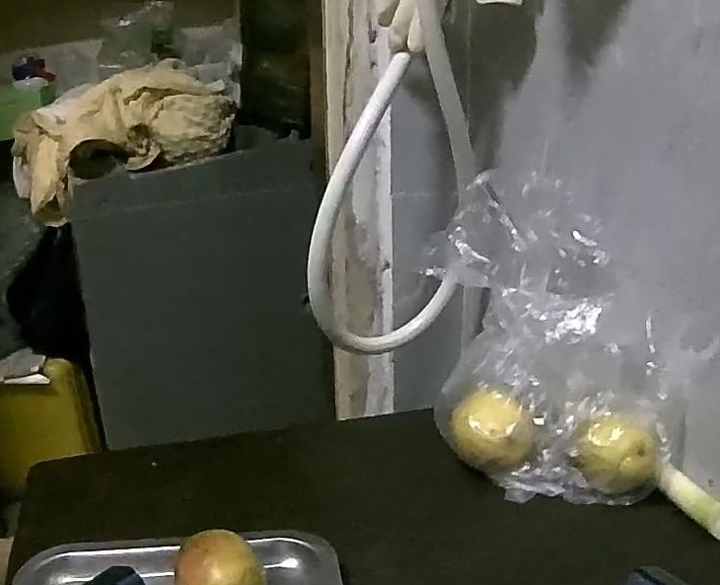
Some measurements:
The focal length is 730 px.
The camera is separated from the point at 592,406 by 50.2 cm.
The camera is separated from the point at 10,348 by 166.7 cm.
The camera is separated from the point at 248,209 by 123.1 cm.
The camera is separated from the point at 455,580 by 43.1 cm.
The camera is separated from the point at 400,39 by 70.7 cm.
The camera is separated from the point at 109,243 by 117.8 cm.
